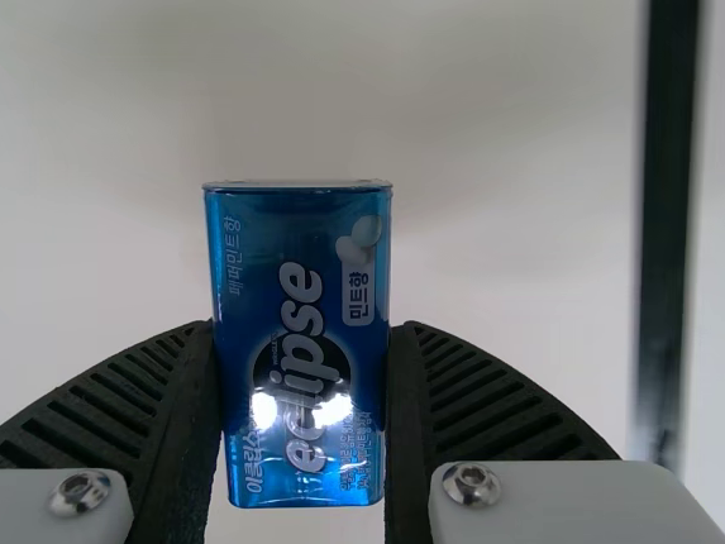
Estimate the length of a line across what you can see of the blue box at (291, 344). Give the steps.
True size ≈ 3.7 cm
Edges: (216, 345), (388, 343)
Size in pixels = √((388 − 216)² + (345 − 343)²) = 172 px
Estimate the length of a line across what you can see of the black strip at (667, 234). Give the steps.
True size ≈ 1.5 cm
Edges: (641, 233), (686, 235)
Size in pixels = √((686 − 641)² + (235 − 233)²) = 45 px
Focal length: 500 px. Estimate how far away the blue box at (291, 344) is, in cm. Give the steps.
Distance = focal length × true size / size in pixels = 500 × 3.7 / 172 = 10.8 cm
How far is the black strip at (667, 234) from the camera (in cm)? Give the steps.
Distance = focal length × true size / size in pixels = 500 × 1.5 / 45 = 16.7 cm
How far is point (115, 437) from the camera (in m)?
0.078
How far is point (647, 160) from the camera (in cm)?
16.2
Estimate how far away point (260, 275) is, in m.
0.100
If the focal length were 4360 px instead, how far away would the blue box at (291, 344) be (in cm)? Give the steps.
Distance = focal length × true size / size in pixels = 4360 × 3.7 / 172 = 93.8 cm
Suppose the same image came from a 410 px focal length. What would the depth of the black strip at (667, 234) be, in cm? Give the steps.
Distance = focal length × true size / size in pixels = 410 × 1.5 / 45 = 13.7 cm
